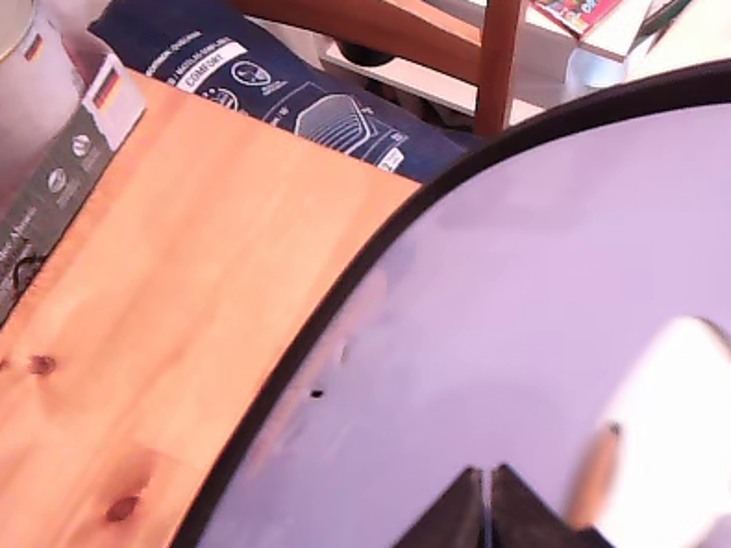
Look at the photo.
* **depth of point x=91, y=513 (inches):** 18.3
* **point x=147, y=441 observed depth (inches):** 19.0
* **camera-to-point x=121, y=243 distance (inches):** 21.3
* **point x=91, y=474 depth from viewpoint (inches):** 18.7
